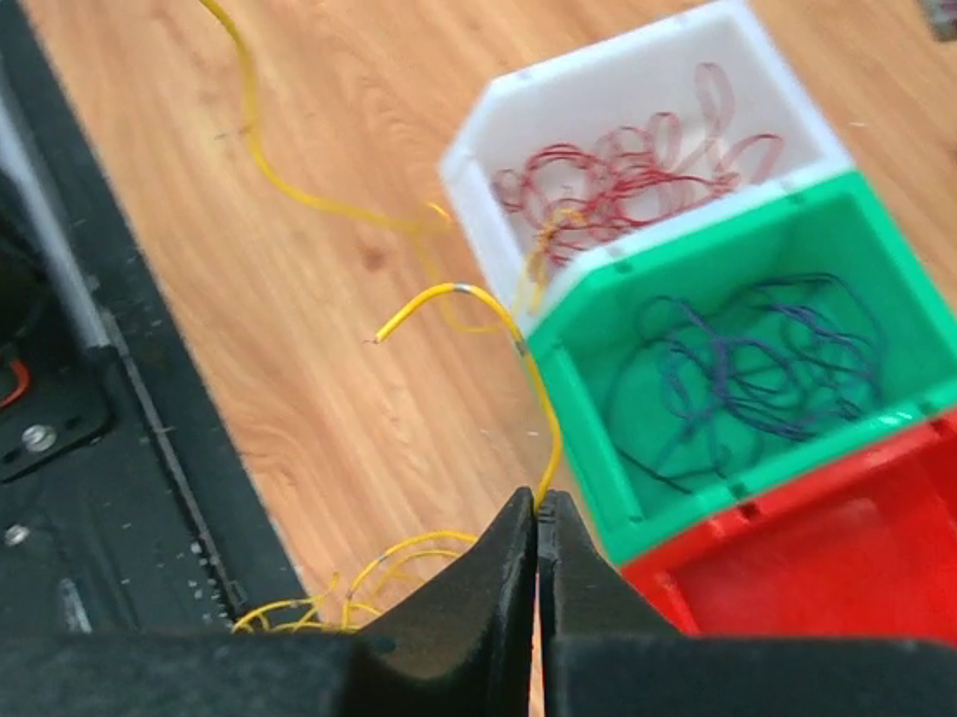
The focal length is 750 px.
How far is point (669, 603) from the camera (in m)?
0.321
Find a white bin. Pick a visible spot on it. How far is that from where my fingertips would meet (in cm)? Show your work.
Where the fingertips would meet: pixel (543, 508), depth ≈ 14.9 cm
White bin: pixel (619, 82), depth ≈ 39.5 cm
Ahead = object depth - fingertip depth = 39.5 - 14.9 = 24.6 cm
Right of the fingertips ≈ 3.0 cm
Down from the fingertips ≈ -19.4 cm
Distance = √(ahead² + right² + down²) = √(24.6² + 3.0² + (-19.4)²) = 31.5 cm
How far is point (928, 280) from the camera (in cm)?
33.0
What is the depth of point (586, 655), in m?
0.033
